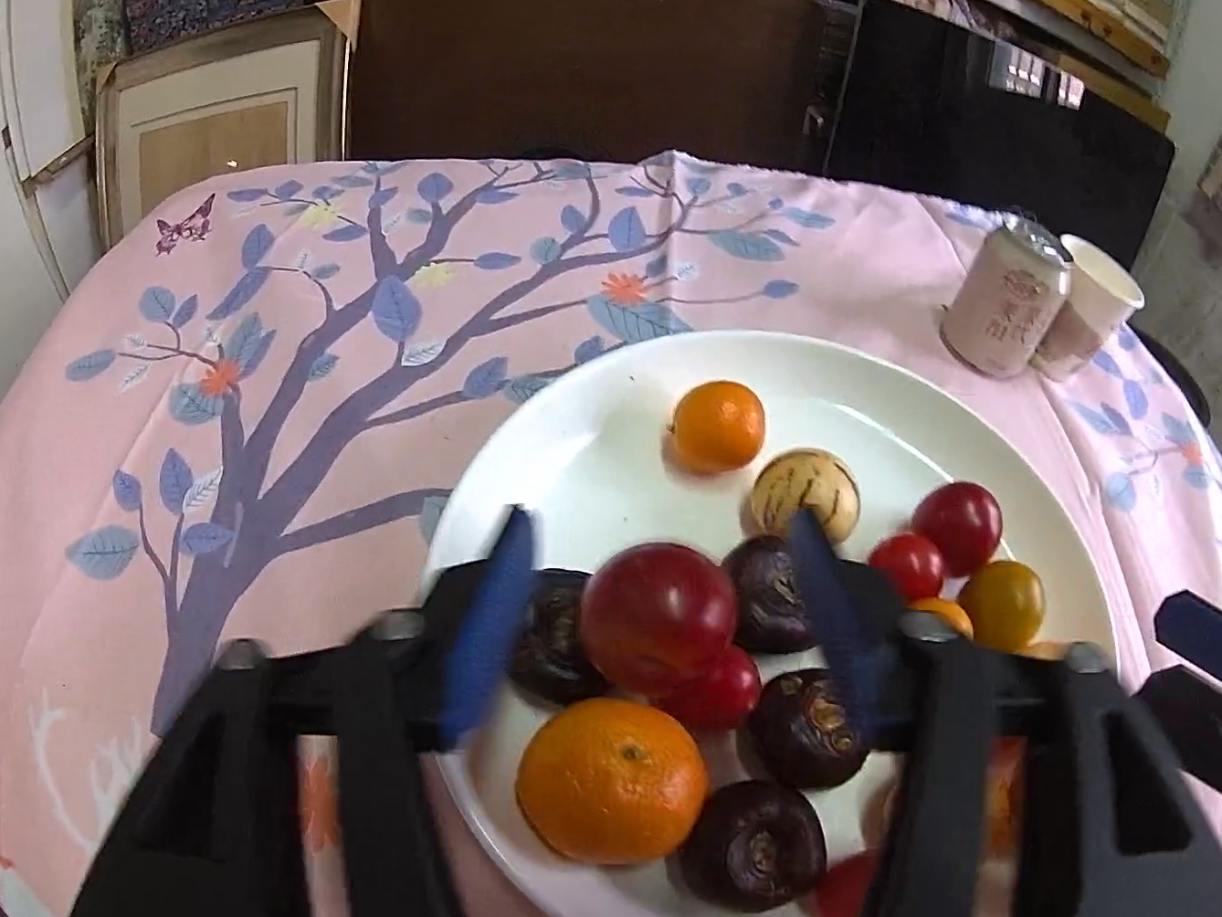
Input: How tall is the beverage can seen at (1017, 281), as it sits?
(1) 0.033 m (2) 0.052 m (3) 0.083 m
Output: 3
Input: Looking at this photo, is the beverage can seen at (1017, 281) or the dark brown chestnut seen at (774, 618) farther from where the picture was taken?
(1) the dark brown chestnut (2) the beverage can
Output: 2
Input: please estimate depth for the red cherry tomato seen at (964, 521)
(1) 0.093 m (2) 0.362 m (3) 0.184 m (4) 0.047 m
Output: 3
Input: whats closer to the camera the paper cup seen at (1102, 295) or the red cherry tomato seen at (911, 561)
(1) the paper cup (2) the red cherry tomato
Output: 2
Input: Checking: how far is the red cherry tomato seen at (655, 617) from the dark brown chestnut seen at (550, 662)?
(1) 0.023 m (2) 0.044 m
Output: 2
